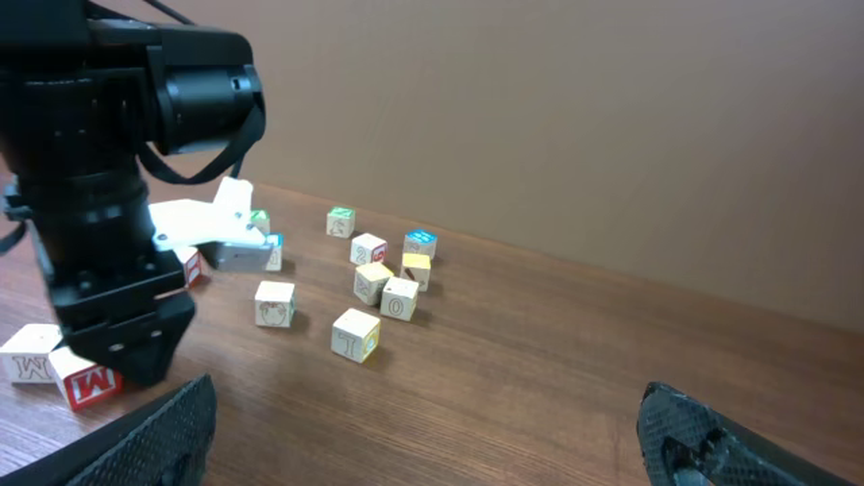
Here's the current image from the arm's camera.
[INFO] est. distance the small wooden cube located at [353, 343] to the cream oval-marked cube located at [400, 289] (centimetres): 8
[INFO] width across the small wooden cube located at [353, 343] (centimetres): 4
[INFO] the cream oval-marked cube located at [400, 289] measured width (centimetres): 3
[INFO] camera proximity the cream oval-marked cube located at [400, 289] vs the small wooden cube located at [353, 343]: small wooden cube
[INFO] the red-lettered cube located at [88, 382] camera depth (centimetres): 29
